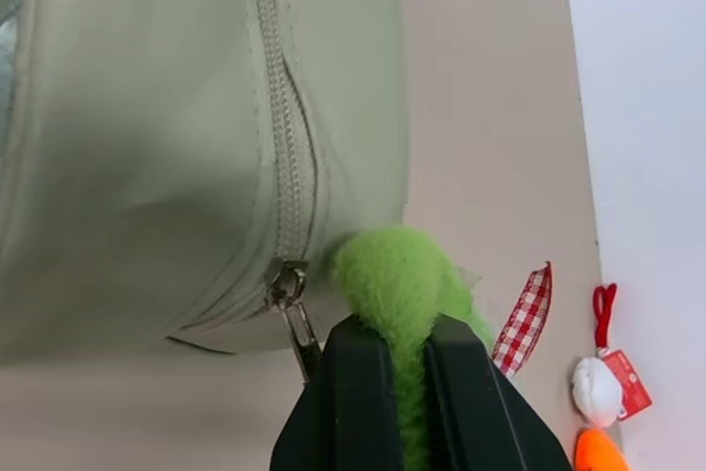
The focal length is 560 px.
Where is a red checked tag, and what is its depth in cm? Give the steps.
Location: (636, 400)
Edge pixels: (607, 353), (636, 412)
Span in pixels = √((636 - 607)² + (412 - 353)²) = 66 px
Physical span ≈ 6.4 cm
Depth = focal length · physical span / span in pixels = 560 · 6.4 / 66 = 54.3 cm
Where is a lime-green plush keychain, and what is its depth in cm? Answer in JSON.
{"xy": [397, 278], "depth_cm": 8.3}
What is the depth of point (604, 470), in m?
0.49
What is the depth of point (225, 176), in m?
0.09
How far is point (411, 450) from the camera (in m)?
0.07
